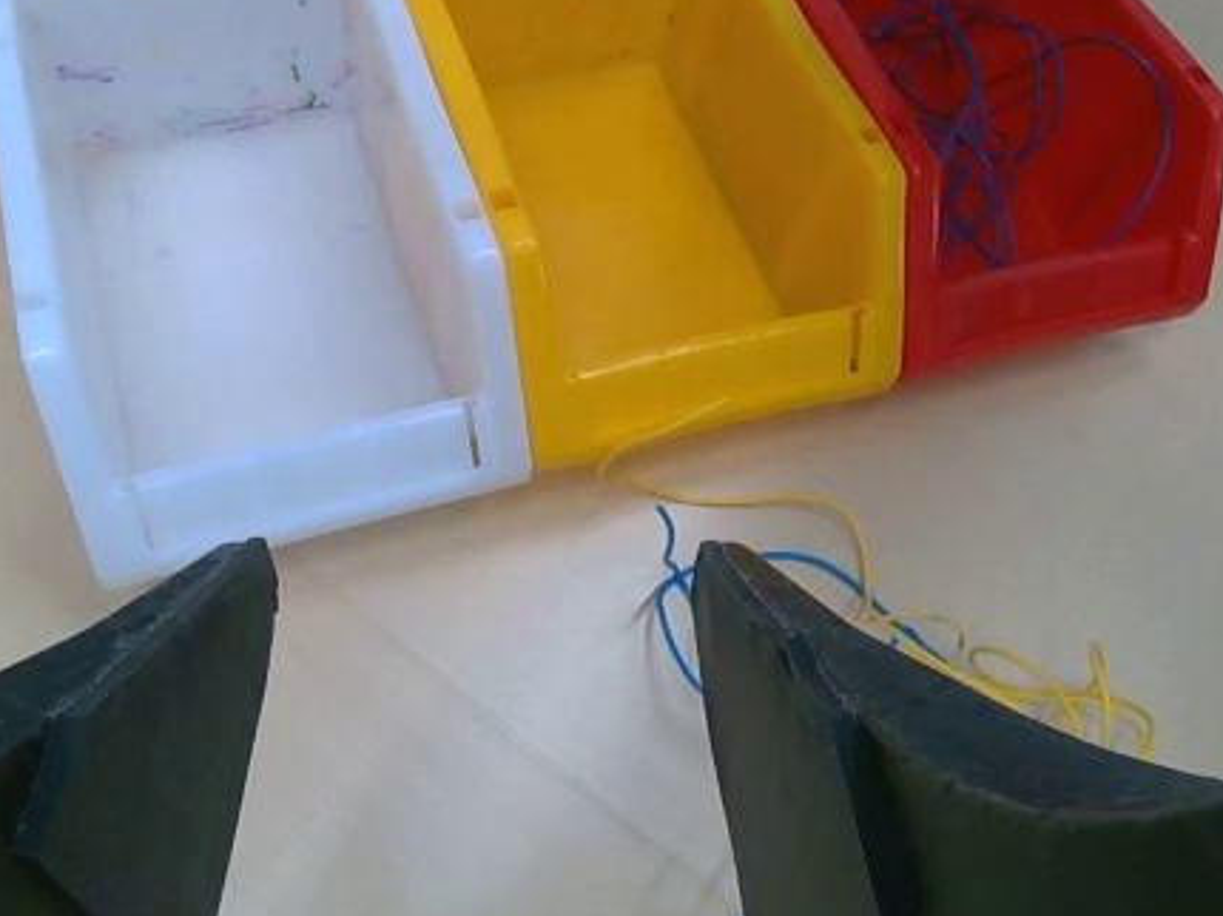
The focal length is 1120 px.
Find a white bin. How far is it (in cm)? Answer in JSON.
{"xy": [263, 302], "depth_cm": 36.6}
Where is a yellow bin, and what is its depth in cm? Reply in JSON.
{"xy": [692, 189], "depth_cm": 40.7}
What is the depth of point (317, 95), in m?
0.395
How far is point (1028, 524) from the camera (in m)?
0.361
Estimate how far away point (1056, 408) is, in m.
0.383
